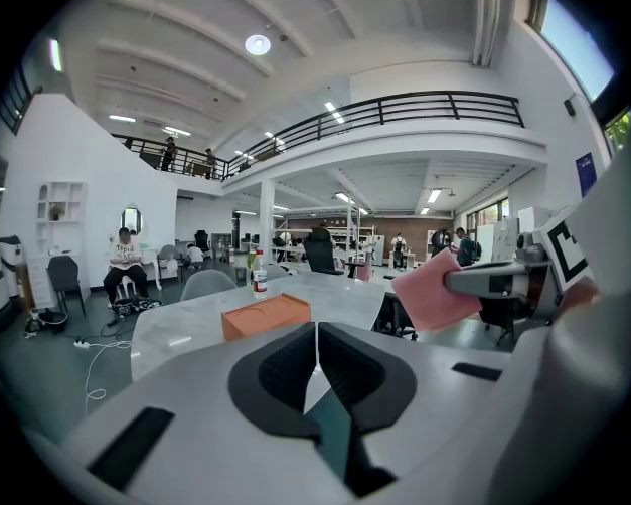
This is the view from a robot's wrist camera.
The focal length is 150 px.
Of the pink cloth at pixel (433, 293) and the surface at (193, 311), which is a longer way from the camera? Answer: surface at (193, 311)
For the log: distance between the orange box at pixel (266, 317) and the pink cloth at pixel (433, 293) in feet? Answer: 1.3
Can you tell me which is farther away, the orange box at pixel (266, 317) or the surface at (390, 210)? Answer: surface at (390, 210)
